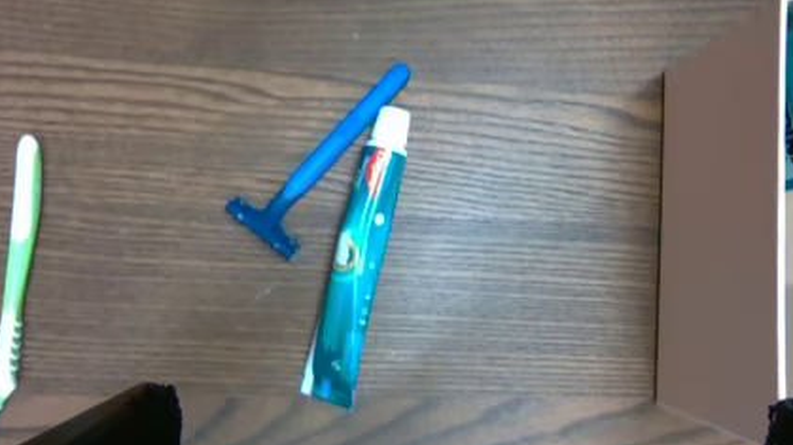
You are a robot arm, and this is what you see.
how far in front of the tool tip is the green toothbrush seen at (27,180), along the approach Approximately 18.7 cm.
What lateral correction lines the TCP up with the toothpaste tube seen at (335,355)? Left: 6.1 cm.
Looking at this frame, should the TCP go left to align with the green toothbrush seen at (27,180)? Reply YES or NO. YES.
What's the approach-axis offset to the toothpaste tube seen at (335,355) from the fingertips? Approximately 15.3 cm.
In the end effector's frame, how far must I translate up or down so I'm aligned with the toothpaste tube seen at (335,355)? Down: 11.6 cm.
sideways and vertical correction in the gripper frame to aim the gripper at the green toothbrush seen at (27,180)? Left: 20.5 cm and down: 4.3 cm.
